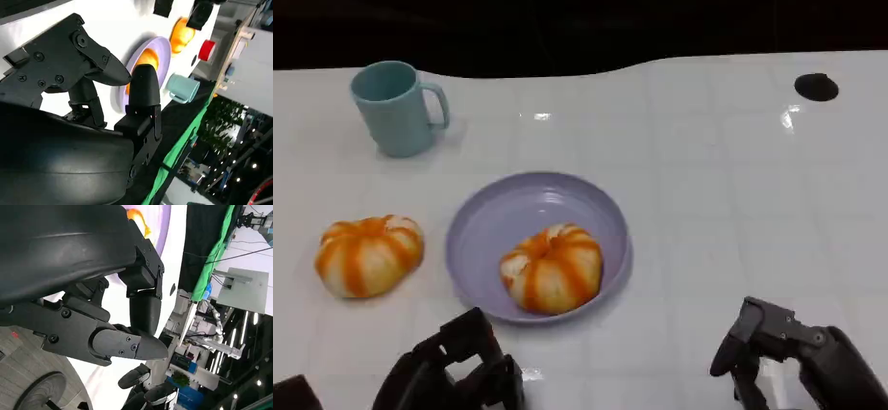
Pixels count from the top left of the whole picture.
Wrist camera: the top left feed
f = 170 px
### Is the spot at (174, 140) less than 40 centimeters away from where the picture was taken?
no

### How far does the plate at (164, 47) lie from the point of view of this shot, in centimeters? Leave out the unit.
39.7

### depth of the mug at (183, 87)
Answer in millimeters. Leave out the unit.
567

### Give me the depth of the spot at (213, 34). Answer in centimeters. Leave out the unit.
210.9

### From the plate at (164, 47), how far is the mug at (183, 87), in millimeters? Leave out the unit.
209

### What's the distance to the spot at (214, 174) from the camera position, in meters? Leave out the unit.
4.723

